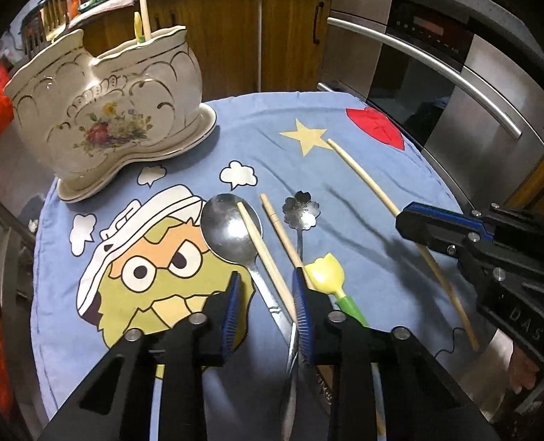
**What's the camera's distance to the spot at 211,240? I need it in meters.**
0.140 meters

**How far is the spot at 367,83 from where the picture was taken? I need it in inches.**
16.5 inches

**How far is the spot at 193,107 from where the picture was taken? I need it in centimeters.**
15.8 centimeters

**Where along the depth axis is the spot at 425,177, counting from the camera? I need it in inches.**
7.4 inches

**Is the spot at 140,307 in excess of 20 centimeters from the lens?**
no

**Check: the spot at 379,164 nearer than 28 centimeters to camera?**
yes

